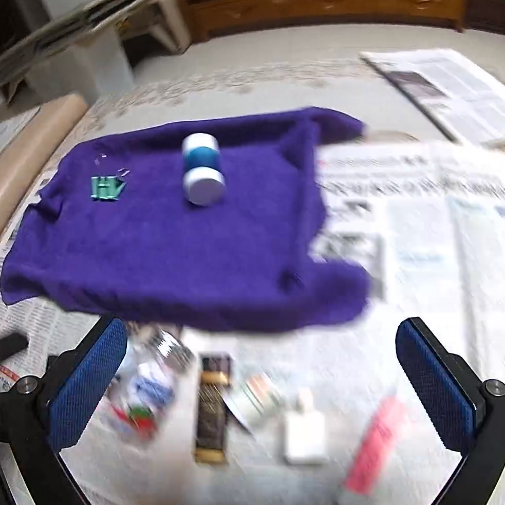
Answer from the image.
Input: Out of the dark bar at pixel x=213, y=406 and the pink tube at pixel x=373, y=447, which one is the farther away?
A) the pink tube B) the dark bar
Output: B
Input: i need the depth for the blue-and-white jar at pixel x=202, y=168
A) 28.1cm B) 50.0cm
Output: A
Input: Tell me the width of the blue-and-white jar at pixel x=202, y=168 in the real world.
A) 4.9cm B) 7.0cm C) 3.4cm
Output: C
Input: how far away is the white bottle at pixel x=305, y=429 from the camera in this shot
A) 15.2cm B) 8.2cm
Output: A
